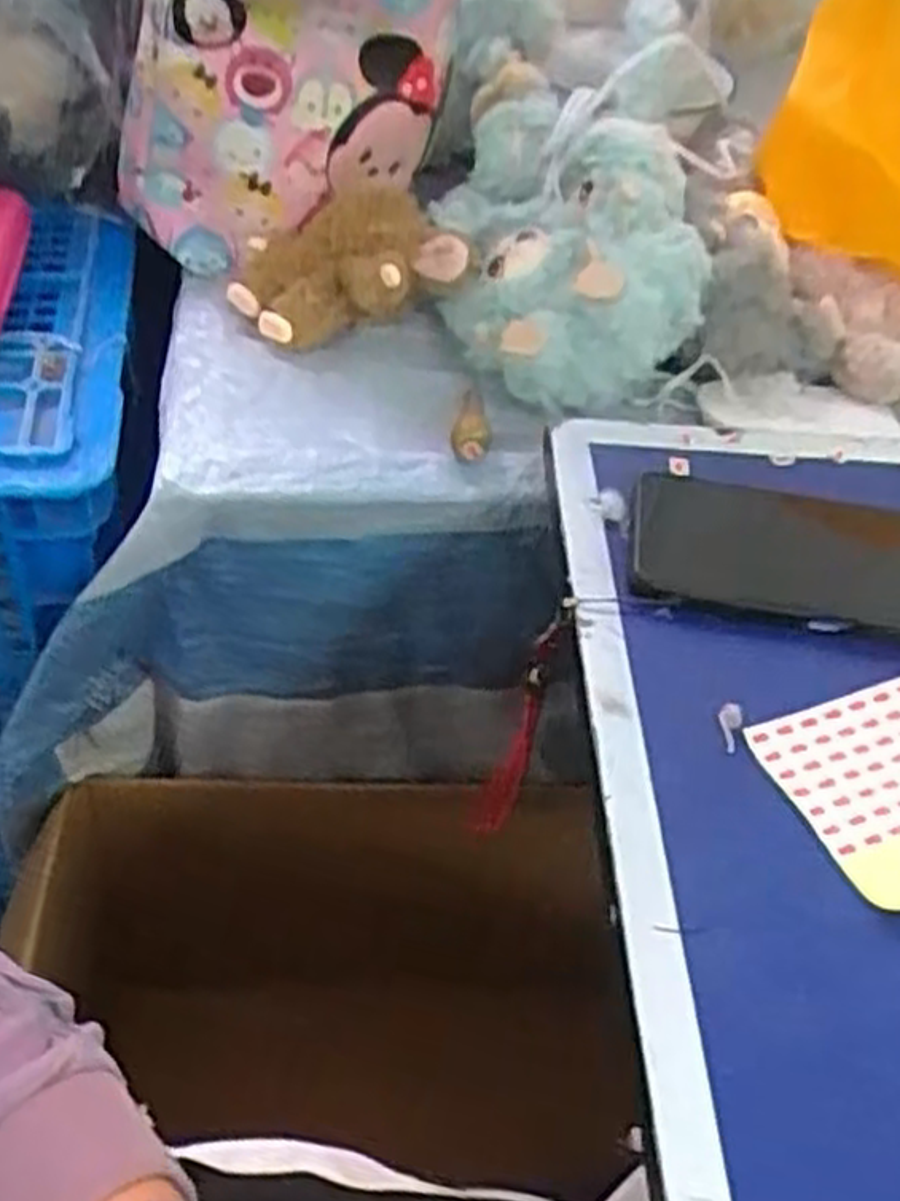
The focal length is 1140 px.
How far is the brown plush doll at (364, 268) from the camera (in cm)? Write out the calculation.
Edges: (263, 339), (457, 233)
Actual size ~ 13.2 cm
Apparent size = sqrt((457 - 263)**2 + (339 - 233)**2) = 221 px
Distance from the camera = focal length * actual size / apparent size = 1140 * 13.2 / 221 = 68.1 cm
